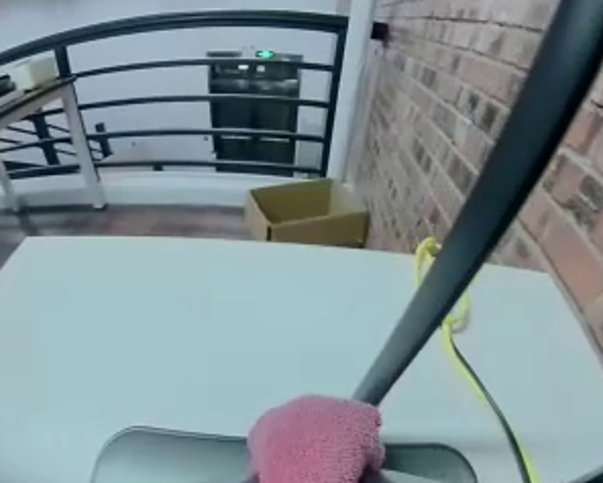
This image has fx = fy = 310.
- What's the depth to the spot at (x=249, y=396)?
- The camera is 0.176 m from the spot at (x=249, y=396).
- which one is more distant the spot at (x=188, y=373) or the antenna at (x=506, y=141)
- The spot at (x=188, y=373) sits farther back.
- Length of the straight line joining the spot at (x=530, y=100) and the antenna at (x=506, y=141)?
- It comes to 0.009 m.
